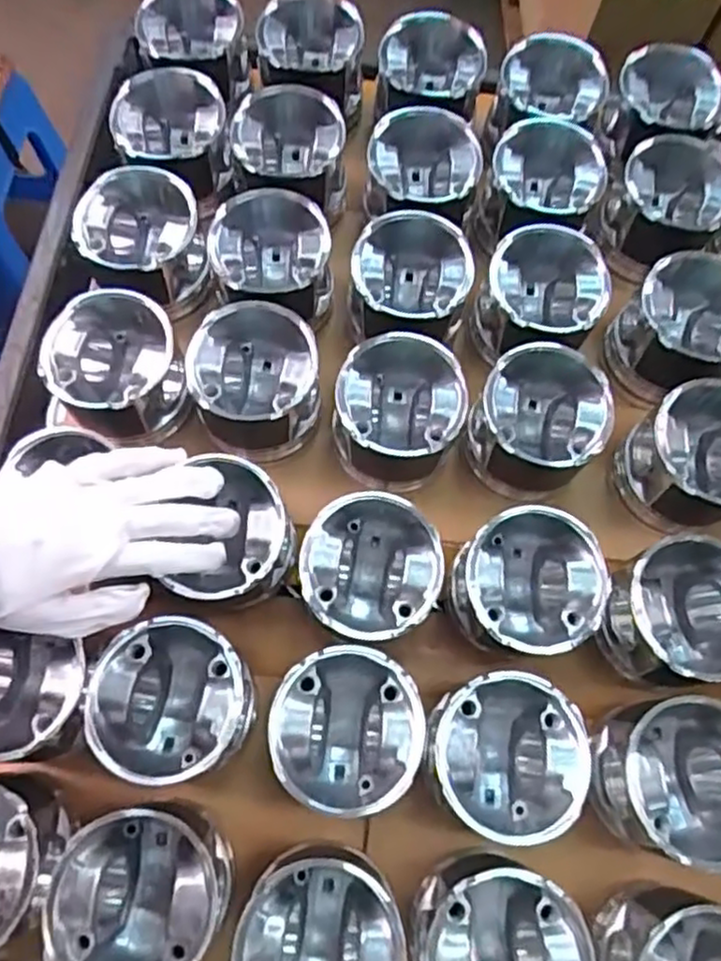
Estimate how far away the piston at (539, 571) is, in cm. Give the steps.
Endpoints: (448, 580), (610, 580)
Physical span ≈ 11.1 cm
Apparent span = 610 − 448 = 162 px
Focal length ≈ 710 px
Distance = focal length × physical span ÷ apparent span = 710 × 11.1 ÷ 162 = 48.6 cm
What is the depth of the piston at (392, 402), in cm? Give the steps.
Endpoints: (400, 332), (400, 492)
Physical span ≈ 12.0 cm
Apparent span = 492 − 332 = 160 px
Distance = focal length × physical span ÷ apparent span = 710 × 12.0 ÷ 160 = 53.2 cm
